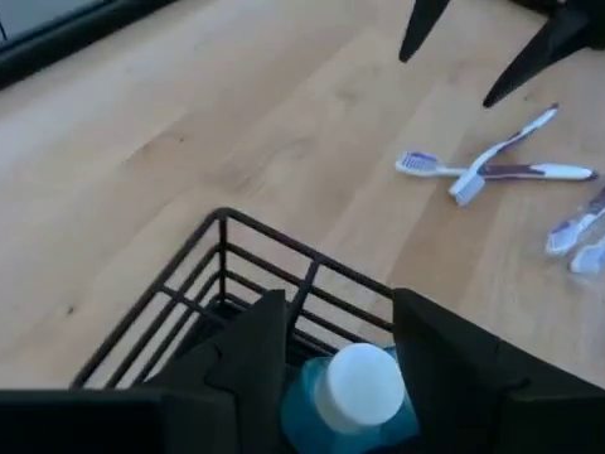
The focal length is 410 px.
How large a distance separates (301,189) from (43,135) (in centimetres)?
17.8

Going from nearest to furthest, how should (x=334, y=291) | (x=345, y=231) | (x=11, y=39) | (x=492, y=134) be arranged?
(x=334, y=291)
(x=345, y=231)
(x=11, y=39)
(x=492, y=134)

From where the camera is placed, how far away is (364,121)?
1.098 feet

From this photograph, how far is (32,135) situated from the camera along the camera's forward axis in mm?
270

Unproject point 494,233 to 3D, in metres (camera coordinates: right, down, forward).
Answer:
(0.134, 0.005, 0.286)

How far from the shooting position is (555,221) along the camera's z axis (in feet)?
0.995

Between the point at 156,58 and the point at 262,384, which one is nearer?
the point at 262,384

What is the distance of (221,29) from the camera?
37.6 cm

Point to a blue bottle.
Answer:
[335,402]

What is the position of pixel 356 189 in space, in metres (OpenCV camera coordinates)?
(0.038, -0.026, 0.289)

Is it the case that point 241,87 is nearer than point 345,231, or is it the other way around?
point 345,231

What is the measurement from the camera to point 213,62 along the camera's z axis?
1.138 feet

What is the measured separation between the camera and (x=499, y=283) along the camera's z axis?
0.263 meters

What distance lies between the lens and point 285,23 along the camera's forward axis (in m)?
0.400

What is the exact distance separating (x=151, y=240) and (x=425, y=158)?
0.199 metres

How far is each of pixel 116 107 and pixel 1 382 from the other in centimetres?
19.6

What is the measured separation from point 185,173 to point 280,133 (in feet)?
0.263

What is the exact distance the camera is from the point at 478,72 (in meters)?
0.405
